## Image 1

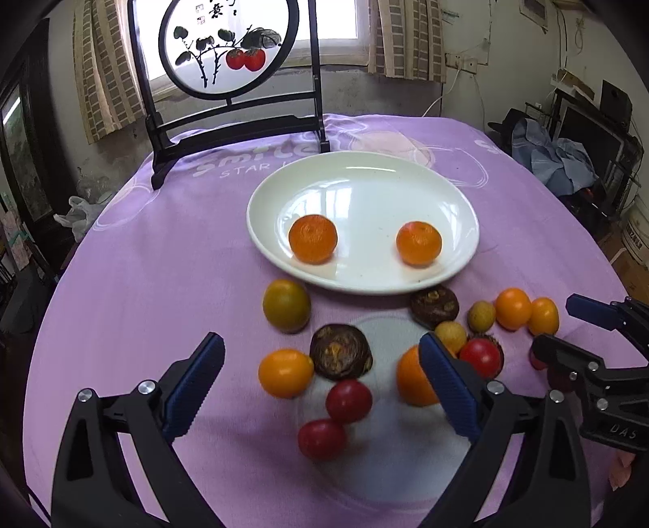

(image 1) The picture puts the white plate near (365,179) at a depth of 13.1 inches.
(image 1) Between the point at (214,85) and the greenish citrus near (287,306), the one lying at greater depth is the point at (214,85).
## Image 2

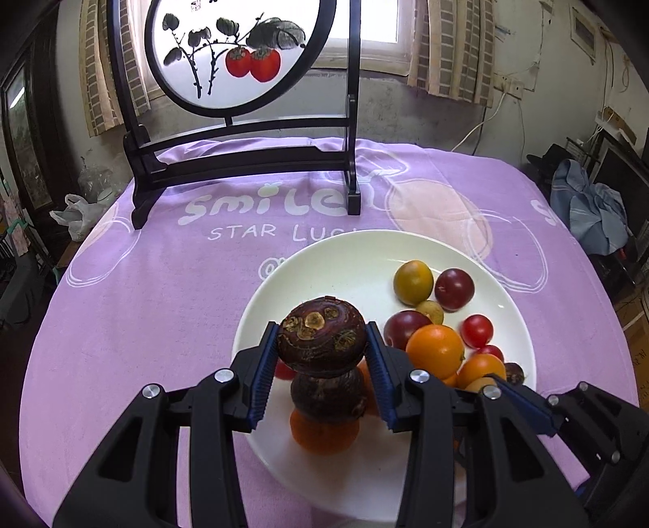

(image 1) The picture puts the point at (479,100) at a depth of 34.3 inches.
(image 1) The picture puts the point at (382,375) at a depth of 6.7 inches.
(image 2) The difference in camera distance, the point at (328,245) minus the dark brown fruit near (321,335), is 5.3 inches.
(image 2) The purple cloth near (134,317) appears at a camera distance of 8.4 inches.
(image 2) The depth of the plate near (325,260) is 9.3 inches.
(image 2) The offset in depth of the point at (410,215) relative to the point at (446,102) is -16.6 inches.
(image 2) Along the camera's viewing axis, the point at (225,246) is 10.9 inches out.
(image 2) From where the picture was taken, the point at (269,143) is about 17.3 inches away.
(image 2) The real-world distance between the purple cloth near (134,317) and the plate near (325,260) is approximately 8.6 inches.
